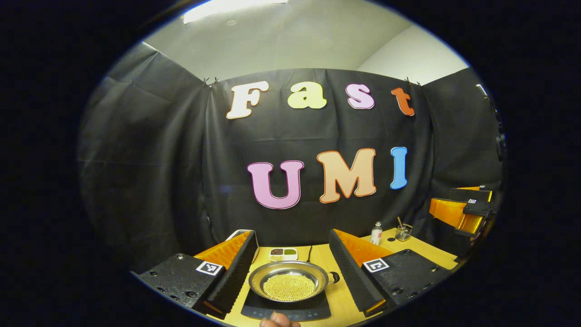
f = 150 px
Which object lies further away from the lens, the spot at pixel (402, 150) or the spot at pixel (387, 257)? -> Looks like the spot at pixel (402, 150).
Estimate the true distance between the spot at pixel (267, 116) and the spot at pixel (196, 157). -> 20.5 inches or so.
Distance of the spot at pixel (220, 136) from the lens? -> It's about 32.3 inches away.
